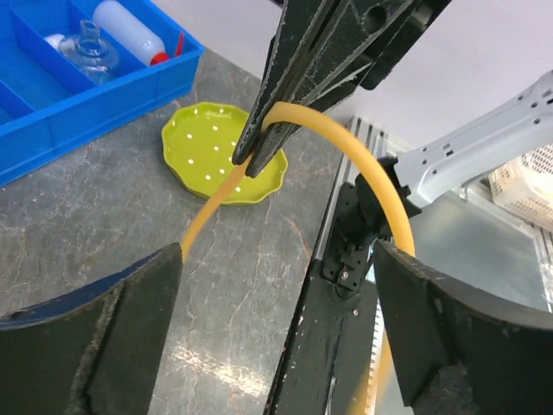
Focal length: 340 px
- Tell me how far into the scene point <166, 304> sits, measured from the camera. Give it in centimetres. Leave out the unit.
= 12.9
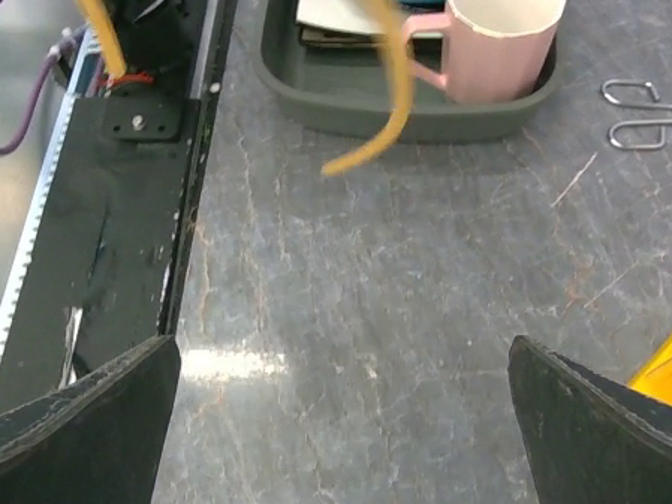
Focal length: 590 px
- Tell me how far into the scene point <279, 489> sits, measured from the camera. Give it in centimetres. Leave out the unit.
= 38.4
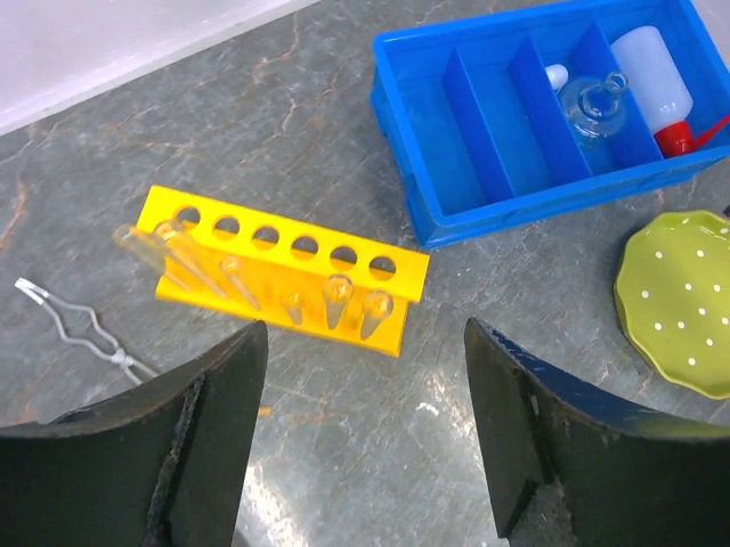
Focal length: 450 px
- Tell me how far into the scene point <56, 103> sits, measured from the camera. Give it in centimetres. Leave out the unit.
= 45.8
